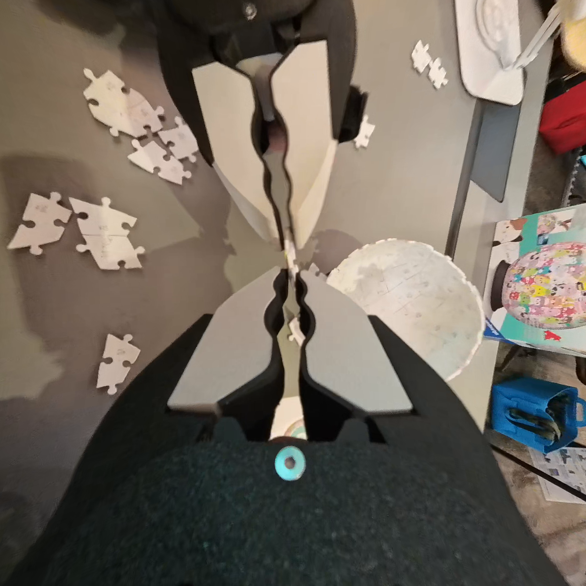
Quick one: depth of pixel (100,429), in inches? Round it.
approximately 2in

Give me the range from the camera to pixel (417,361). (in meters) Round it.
approximately 0.08m

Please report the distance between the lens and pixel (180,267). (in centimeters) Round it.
approximately 21cm

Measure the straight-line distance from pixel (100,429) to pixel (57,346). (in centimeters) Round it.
approximately 17cm

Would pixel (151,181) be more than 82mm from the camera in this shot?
yes

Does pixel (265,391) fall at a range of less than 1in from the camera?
no

